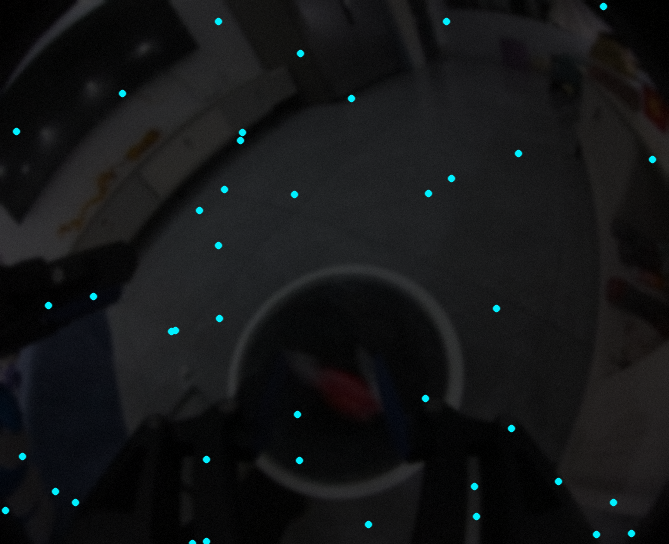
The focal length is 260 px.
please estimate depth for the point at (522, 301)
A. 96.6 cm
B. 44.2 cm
B

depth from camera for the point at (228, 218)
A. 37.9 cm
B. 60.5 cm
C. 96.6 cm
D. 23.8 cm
C

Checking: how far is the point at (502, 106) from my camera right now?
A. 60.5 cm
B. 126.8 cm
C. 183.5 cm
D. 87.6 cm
D

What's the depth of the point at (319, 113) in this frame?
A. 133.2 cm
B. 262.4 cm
A

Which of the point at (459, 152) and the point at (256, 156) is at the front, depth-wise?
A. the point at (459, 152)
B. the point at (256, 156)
A

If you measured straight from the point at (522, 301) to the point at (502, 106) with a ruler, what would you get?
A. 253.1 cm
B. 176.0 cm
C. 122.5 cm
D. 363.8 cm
C

